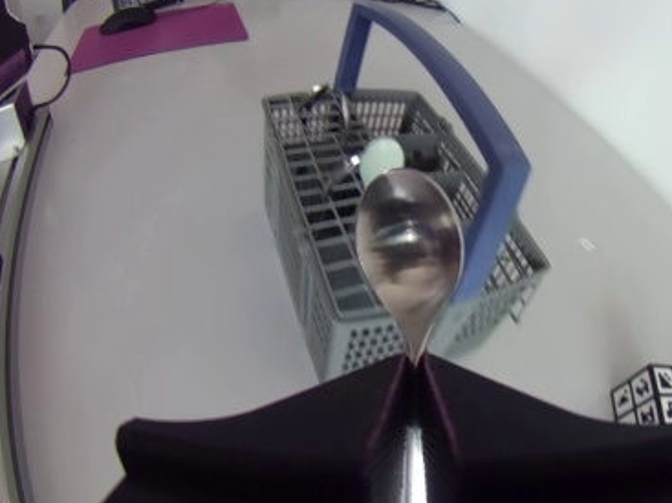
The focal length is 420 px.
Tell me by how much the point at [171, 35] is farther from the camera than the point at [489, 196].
The point at [171, 35] is 0.502m farther back.

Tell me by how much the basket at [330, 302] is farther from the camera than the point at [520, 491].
The basket at [330, 302] is 0.194m farther back.

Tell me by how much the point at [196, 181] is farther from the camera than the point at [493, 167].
The point at [196, 181] is 0.265m farther back.

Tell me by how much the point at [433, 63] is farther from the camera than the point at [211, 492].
The point at [433, 63] is 0.155m farther back.

